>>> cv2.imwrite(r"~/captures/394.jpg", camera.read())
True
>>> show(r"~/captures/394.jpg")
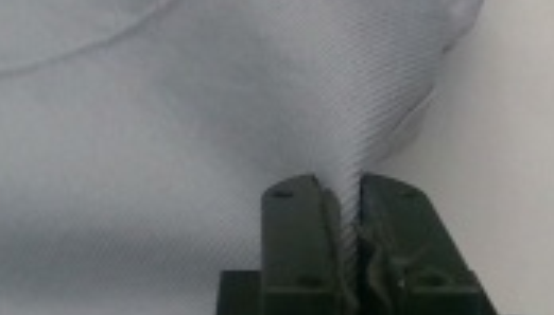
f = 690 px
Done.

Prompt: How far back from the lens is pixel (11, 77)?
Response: 7.9 inches

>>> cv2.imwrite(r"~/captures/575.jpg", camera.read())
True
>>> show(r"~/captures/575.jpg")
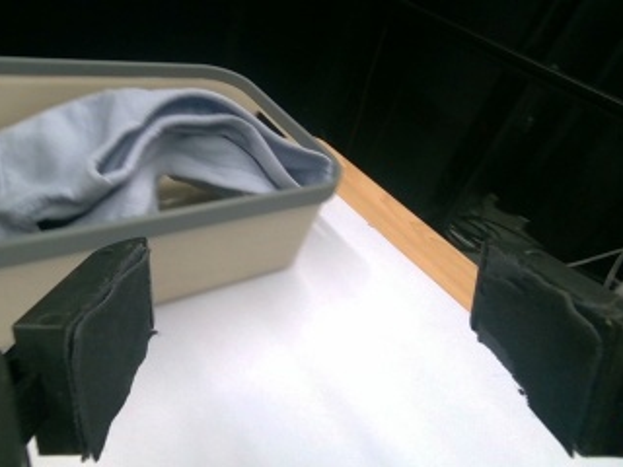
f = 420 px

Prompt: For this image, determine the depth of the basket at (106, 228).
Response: 7.7 inches

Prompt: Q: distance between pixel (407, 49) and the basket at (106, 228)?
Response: 49.7 inches

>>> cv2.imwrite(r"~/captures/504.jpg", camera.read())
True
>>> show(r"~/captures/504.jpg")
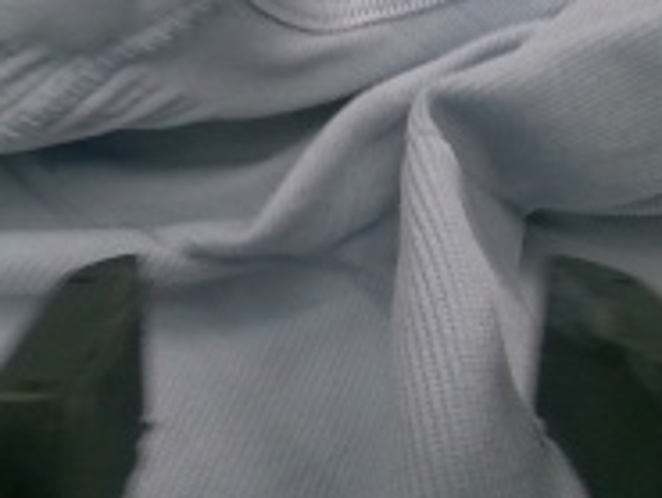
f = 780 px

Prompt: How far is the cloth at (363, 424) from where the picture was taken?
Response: 4.9 inches

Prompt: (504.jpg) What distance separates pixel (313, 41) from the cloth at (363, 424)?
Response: 2.7 inches

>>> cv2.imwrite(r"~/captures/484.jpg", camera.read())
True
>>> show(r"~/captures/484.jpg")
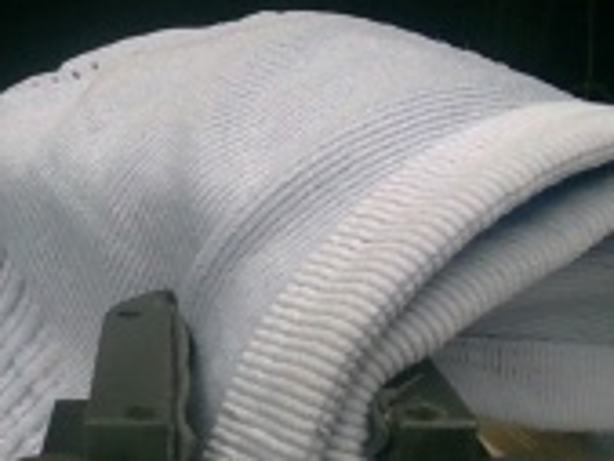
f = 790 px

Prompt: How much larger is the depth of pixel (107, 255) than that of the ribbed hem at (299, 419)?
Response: 1.5 inches

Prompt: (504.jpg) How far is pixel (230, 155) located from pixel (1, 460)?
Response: 4.1 inches

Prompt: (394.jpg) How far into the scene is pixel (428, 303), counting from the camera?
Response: 3.3 inches

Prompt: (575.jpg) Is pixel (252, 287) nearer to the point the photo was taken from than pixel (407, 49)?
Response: yes

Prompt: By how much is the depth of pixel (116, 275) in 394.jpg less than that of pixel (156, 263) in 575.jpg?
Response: 2.9 inches

